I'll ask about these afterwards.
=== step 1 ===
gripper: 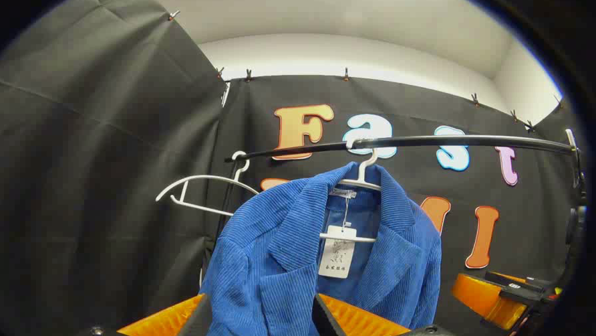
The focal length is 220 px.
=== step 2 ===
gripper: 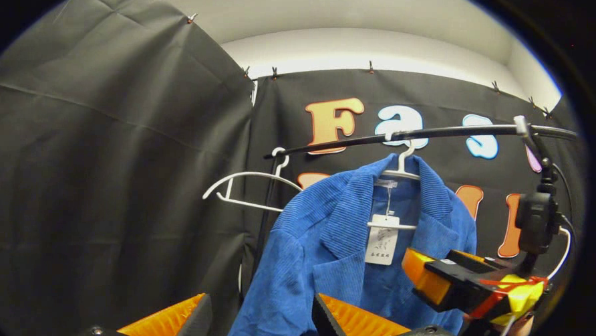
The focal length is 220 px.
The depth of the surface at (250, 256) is 94.6 centimeters.
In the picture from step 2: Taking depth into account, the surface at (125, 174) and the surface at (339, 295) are 62.1 centimeters apart.
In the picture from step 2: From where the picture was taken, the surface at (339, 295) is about 24.2 centimeters away.
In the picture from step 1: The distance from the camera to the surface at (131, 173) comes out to 55.3 centimeters.
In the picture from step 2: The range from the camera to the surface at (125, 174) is 46.4 centimeters.
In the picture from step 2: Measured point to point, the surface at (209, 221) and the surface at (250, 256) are 30.5 centimeters apart.
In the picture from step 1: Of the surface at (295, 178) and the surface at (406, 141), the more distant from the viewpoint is the surface at (295, 178).
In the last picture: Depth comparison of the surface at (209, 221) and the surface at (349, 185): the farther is the surface at (209, 221).
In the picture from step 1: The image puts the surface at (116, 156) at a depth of 48.9 centimeters.
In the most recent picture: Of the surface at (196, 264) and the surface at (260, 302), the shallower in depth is the surface at (260, 302).
